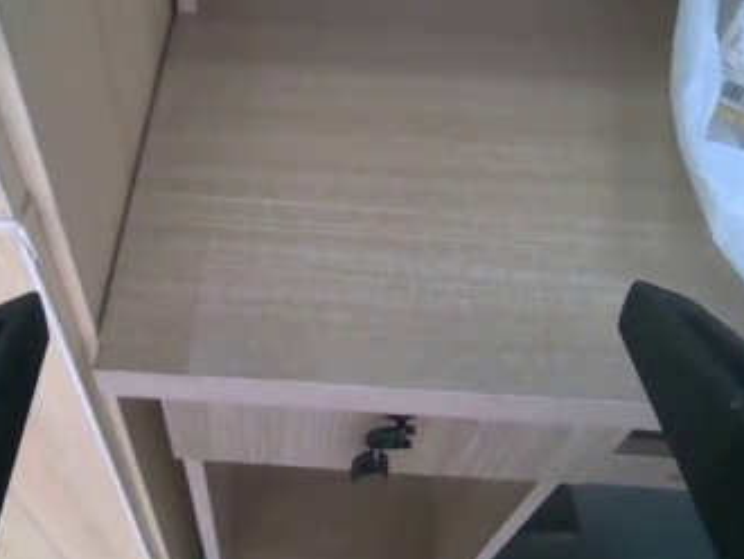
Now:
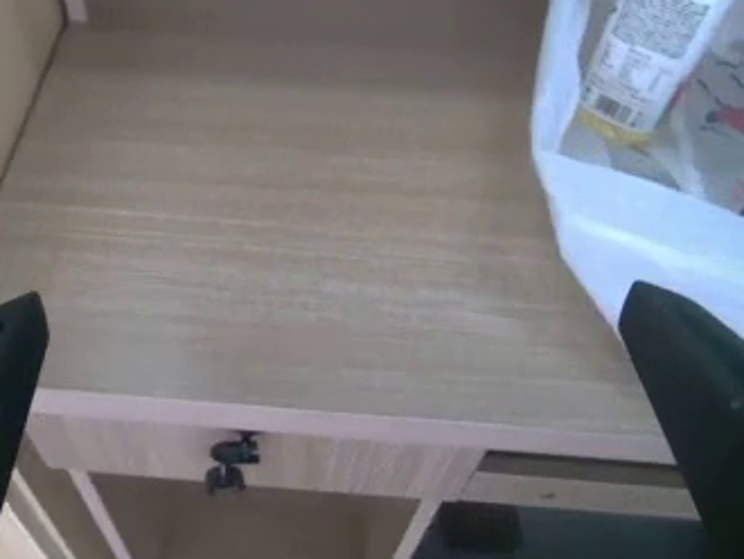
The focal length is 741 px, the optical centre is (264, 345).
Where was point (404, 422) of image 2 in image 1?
[571, 405]
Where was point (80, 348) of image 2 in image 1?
[232, 335]
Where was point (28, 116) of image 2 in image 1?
[151, 106]
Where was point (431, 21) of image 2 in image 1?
[535, 9]
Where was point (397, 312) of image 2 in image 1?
[549, 297]
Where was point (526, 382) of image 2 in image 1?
hidden
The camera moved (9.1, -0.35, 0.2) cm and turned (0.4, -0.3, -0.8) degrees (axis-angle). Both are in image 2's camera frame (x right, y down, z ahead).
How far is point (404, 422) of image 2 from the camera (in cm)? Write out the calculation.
In image 1: (571, 405)
Lens distortion: small
Corrected for the turn = (571, 405) rotated by (-0.4, 0.3, 0.8) degrees = (575, 415)
Shift in x = 575 - 404 = 171 px
Pixels from centre = 575 - 264 = 311 px
Depth = (focal length * move right - pixels from centre * move ahead) / shift = (741 * 9.1 - 311 * 0.2) / 171 = (6743.1 - 62.2) / 171 = 6680.9 / 171 = 39.1 cm
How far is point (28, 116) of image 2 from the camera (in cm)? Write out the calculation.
In image 1: (151, 106)
Lens distortion: small
Corrected for the turn = (151, 106) rotated by (-0.4, 0.3, 0.8) degrees = (159, 110)
Shift in x = 159 - 28 = 131 px
Pixels from centre = 159 - 264 = -105 px
Depth = (focal length * move right - pixels from centre * move ahead) / shift = (741 * 9.1 - (-105) * 0.2) / 131 = (6743.1 - (-21)) / 131 = 6764.1 / 131 = 51.6 cm
